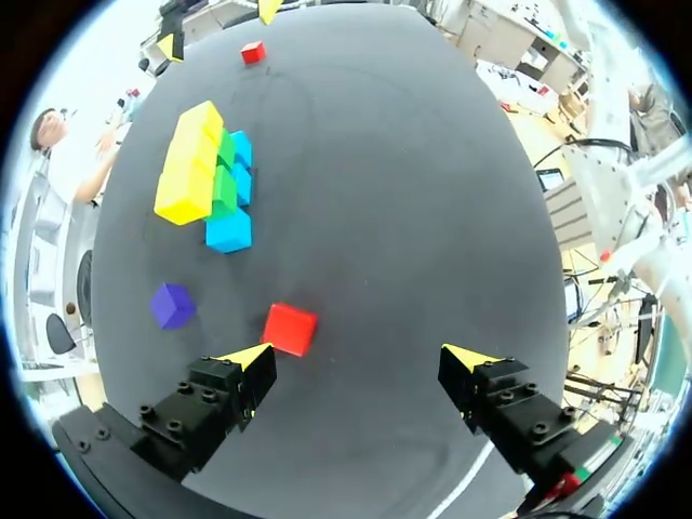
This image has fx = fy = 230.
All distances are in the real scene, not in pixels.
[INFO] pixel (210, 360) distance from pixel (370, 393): 14.0 cm
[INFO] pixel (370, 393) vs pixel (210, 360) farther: Pixel (370, 393)
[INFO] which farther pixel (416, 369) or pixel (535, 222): Pixel (535, 222)
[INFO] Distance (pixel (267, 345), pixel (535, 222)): 28.2 cm
